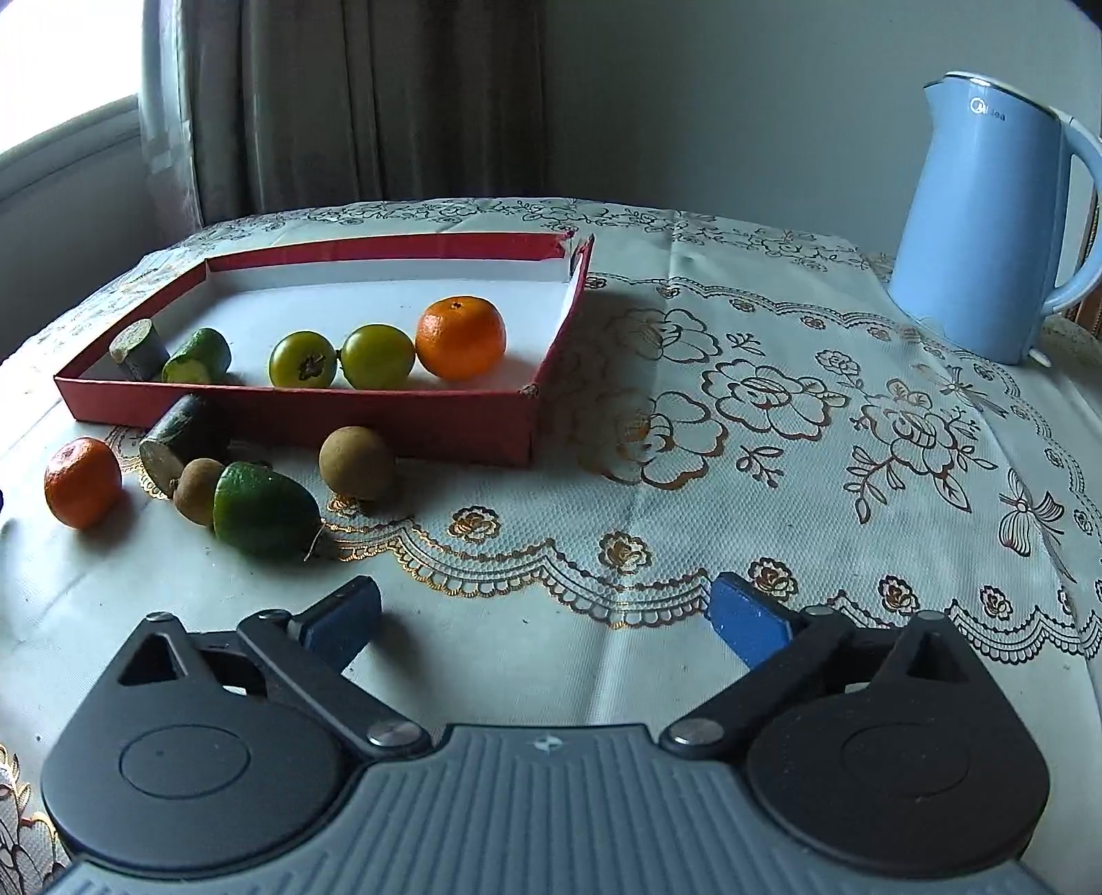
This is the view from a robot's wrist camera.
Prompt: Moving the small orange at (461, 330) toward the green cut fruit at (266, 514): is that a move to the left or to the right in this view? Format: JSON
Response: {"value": "left"}

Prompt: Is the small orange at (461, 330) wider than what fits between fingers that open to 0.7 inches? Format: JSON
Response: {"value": true}

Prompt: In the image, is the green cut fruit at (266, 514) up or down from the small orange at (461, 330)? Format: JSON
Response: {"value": "down"}

